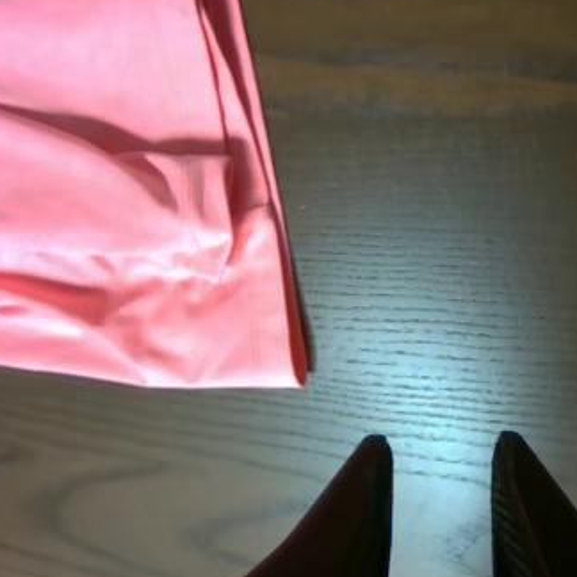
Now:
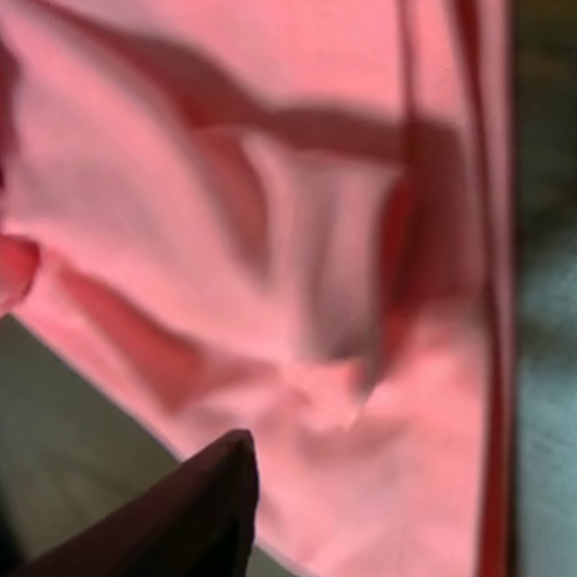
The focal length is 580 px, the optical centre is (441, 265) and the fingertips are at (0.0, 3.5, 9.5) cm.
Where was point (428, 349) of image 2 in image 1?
[248, 236]
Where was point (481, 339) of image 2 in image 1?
[271, 225]
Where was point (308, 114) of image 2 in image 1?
[176, 141]
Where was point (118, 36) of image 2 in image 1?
[40, 115]
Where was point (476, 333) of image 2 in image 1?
[268, 223]
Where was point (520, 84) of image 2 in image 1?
[268, 119]
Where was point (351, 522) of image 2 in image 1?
[222, 340]
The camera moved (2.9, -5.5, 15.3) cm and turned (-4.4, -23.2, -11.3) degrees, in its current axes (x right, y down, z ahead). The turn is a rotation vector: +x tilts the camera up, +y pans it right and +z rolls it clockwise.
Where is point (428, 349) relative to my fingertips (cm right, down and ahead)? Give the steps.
Same point in image 1: (248, 236)
Lens distortion: small
Without the rotation = (248, 236) rotated by (4.4, 23.2, 11.3) degrees = (501, 180)
Parallax in y = 180 − 349 = -169 px
Pixels from centre = 180 − 265 = -85 px
Depth = (focal length × move down − pixels from centre × move ahead) ÷ parallax = (580 × (-5.5) − (-85) × 15.3) ÷ (-169) = (-3190 − (-1300.5)) ÷ (-169) = -1889.5 ÷ (-169) = 11.2 cm
Right of the camera = (x − centre x) × depth ÷ focal length = (428 − 441) × 11.2 ÷ 580 = -0.3 cm
Down from the camera = (y − centre y) × depth ÷ focal length = (349 − 265) × 11.2 ÷ 580 = 1.6 cm
From the fingertips = (right, down, depth) − fingertips = (-0.3, 1.6, 11.2) − (0.0, 3.5, 9.5) = (-0.3, -1.9, 1.7) cm
Is that point where the fingertips would close? no
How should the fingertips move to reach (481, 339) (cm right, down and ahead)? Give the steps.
Same point in image 1: (271, 225)
Lens distortion: small
Without the rotation = (271, 225) rotated by (4.4, 23.2, 11.3) degrees = (524, 173)
Parallax in y = 173 − 339 = -166 px
Pixels from centre = 173 − 265 = -92 px
Depth = (focal length × move down − pixels from centre × move ahead) ÷ parallax = (580 × (-5.5) − (-92) × 15.3) ÷ (-166) = (-3190 − (-1407.6)) ÷ (-166) = -1782.4 ÷ (-166) = 10.7 cm
Right of the camera = (x − centre x) × depth ÷ focal length = (481 − 441) × 10.7 ÷ 580 = 0.7 cm
Down from the camera = (y − centre y) × depth ÷ focal length = (339 − 265) × 10.7 ÷ 580 = 1.4 cm
From the fingertips = (right, down, depth) − fingertips = (0.7, 1.4, 10.7) − (0.0, 3.5, 9.5) = (0.7, -2.1, 1.2) cm
Is that point where the fingertips would close? no
